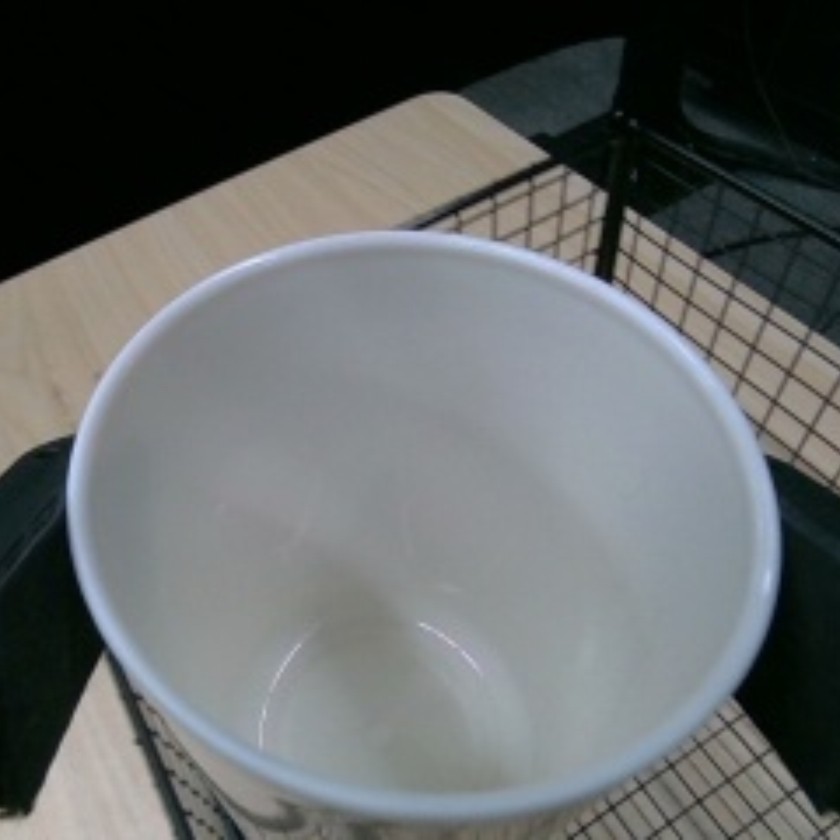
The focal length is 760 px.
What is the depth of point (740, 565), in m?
0.071
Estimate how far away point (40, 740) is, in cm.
7.2
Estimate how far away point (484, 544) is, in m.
0.122
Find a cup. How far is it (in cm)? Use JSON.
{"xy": [425, 526], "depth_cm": 12.6}
